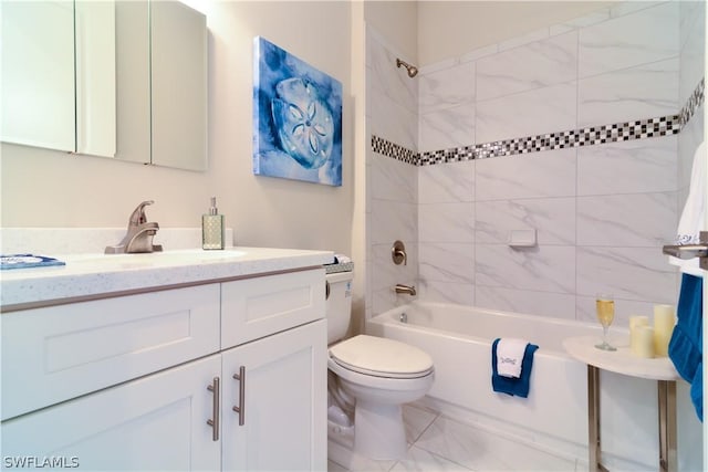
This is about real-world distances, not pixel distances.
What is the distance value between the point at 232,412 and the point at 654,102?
249 centimetres

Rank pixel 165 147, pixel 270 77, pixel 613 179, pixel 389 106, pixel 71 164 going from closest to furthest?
pixel 71 164 < pixel 165 147 < pixel 270 77 < pixel 613 179 < pixel 389 106

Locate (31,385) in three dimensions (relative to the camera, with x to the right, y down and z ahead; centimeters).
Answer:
(-47, 22, 48)

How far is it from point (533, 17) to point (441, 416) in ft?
8.31

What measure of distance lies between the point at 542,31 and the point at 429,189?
1222 mm

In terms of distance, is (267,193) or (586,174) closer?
(267,193)

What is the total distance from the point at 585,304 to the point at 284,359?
76.5 inches

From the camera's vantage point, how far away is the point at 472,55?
2375 millimetres

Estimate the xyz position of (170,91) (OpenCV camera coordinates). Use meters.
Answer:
(-0.66, -0.52, 1.20)

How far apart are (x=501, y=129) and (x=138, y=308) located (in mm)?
2349

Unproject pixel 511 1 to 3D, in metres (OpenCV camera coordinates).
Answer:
(1.06, -1.58, 2.23)

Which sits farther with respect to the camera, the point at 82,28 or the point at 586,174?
the point at 586,174

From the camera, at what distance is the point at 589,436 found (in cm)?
134

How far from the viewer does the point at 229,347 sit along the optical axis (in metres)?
0.76

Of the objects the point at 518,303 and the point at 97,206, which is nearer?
the point at 97,206

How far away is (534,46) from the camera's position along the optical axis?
2156 mm

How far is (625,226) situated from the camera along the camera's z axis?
1905 mm

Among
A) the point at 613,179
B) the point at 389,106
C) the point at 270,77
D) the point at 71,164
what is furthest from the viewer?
the point at 389,106

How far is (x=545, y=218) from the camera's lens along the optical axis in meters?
2.13

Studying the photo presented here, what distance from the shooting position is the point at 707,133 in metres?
0.66

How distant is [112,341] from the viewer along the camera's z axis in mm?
569

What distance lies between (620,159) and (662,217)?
38 cm

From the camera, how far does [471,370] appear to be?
170cm
